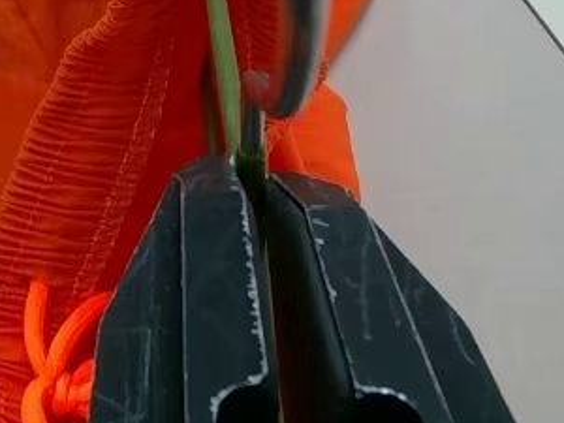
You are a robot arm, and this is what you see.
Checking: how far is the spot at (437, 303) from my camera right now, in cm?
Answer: 7.2 cm
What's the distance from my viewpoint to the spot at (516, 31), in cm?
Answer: 33.1 cm
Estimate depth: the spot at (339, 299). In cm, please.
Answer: 6.7 cm
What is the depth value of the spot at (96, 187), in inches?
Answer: 5.3 in
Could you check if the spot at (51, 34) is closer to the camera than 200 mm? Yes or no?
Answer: no
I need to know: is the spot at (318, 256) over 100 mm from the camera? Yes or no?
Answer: no
